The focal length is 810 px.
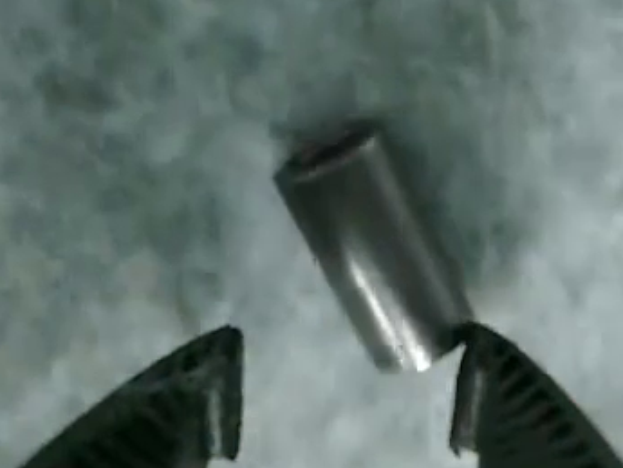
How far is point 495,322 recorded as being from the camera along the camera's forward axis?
0.440 feet

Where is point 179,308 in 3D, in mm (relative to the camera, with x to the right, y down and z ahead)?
(-21, 12, 132)

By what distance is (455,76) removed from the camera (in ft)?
0.40

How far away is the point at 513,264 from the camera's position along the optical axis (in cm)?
13.1

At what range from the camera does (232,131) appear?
12.4 centimetres

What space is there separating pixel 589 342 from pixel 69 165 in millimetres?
88

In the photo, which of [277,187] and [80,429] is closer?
[80,429]

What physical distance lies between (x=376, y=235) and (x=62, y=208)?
4.9 cm

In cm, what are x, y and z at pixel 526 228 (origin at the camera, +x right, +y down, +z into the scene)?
(3.4, -0.1, 13.0)

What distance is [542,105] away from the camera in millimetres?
125

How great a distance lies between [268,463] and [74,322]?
40mm

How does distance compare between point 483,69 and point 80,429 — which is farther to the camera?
point 483,69

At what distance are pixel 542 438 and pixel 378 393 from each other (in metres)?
0.04

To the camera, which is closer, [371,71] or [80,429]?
[80,429]

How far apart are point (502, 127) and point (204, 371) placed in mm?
58

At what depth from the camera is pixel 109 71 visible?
12.1 centimetres

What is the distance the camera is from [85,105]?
0.403 feet

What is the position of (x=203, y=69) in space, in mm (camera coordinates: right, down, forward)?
(-16, -25, 122)

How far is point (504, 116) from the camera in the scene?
0.12m

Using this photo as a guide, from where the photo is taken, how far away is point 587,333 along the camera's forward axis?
135mm
